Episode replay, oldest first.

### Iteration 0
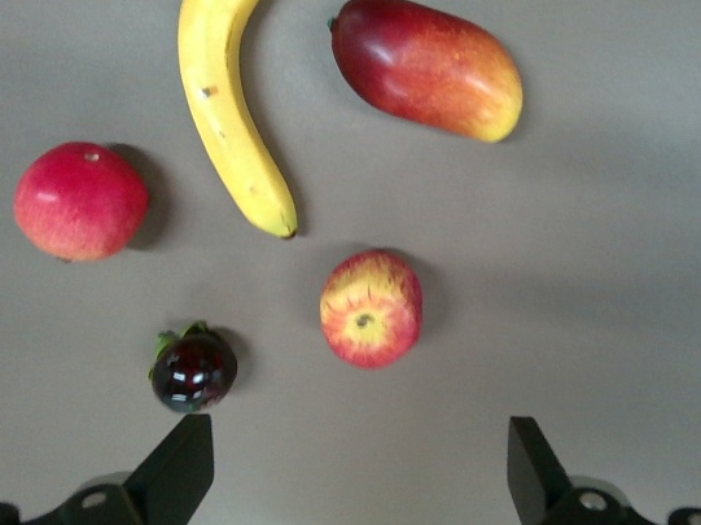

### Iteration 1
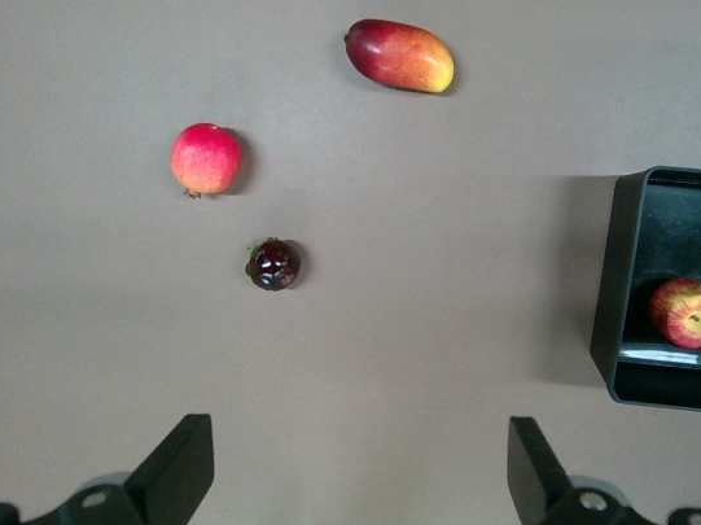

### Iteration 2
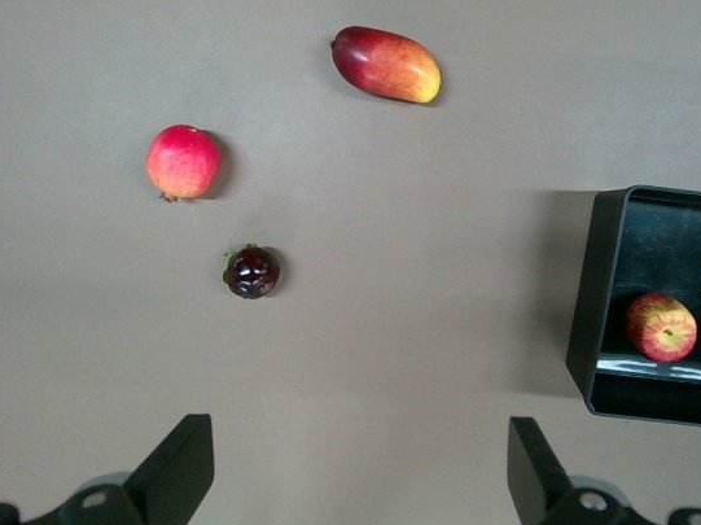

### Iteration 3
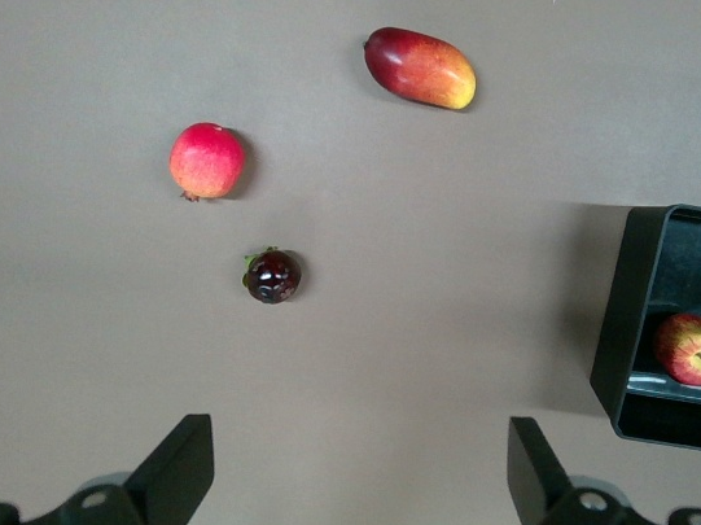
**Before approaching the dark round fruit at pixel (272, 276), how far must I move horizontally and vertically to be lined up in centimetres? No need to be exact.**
left by 12, up by 0

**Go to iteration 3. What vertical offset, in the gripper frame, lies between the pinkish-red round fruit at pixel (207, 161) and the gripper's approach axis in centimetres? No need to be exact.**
up by 12

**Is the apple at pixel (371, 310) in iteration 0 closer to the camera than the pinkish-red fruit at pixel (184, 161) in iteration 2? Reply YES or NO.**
YES.

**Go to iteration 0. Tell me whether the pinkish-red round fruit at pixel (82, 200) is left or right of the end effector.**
left

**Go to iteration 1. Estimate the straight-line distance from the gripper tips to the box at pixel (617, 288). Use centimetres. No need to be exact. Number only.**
44

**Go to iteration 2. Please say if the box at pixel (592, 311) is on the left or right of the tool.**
right

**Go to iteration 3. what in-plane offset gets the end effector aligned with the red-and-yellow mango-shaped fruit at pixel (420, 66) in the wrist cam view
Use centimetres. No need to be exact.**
right by 4, up by 22

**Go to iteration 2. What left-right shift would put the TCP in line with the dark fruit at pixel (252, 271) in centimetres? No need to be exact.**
left by 15

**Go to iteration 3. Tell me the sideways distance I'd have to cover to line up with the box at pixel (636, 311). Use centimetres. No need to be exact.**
right by 25

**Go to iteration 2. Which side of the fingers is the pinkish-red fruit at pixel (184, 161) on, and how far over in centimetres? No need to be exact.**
left by 21

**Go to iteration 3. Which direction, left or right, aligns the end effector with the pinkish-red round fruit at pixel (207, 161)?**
left

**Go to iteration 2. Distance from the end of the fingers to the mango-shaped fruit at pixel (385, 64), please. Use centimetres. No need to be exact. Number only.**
43

